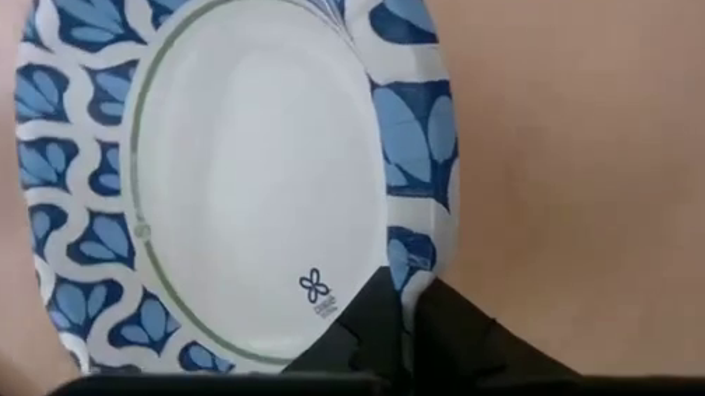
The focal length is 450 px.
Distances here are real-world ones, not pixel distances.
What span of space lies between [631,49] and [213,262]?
0.516ft

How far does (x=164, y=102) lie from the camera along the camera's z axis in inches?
6.32

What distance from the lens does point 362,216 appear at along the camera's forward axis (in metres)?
0.132

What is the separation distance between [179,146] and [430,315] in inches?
4.66

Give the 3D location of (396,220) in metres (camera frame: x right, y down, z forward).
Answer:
(0.009, 0.005, 0.092)

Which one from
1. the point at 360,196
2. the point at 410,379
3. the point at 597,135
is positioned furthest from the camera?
the point at 597,135

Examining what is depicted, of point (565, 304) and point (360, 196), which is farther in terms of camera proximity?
point (565, 304)

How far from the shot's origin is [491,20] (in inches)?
6.35

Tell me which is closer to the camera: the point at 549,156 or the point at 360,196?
the point at 360,196

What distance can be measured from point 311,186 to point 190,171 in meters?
0.049

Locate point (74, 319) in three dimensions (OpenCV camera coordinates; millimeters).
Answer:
(-96, 42, 155)

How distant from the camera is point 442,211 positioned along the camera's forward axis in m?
0.090

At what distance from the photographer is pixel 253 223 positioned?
0.153 metres

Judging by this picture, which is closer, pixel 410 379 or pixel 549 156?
pixel 410 379

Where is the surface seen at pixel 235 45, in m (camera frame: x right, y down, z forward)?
(-0.037, -0.048, 0.145)

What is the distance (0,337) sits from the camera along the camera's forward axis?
0.264 m

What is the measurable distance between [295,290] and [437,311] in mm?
74

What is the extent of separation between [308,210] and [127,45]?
8.5 cm

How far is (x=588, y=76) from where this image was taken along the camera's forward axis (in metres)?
0.152

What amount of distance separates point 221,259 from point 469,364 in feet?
0.377

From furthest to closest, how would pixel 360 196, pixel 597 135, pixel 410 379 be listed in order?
1. pixel 597 135
2. pixel 360 196
3. pixel 410 379

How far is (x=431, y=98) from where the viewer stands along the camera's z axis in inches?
3.50

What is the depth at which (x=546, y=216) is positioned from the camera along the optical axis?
0.159m
